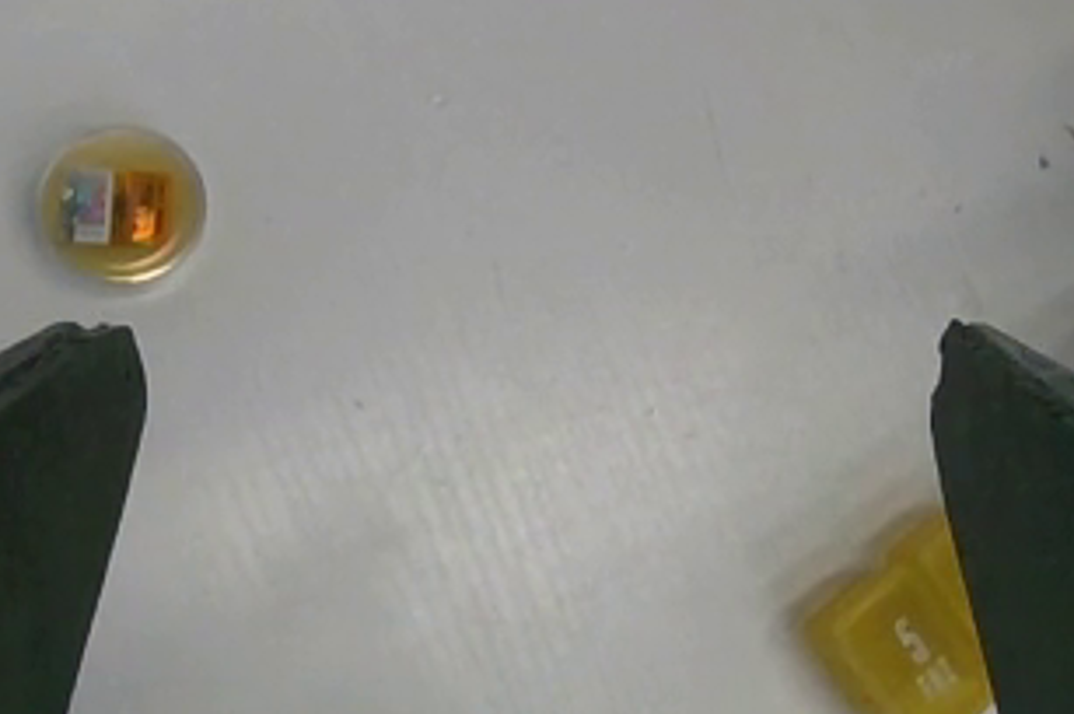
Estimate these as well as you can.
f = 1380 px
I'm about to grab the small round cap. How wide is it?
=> It's about 3.8 cm across.
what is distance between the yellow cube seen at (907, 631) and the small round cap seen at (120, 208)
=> About 21.6 cm apart.
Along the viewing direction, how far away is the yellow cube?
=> It's 33.6 cm away.
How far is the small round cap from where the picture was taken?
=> About 32.3 cm from the camera.
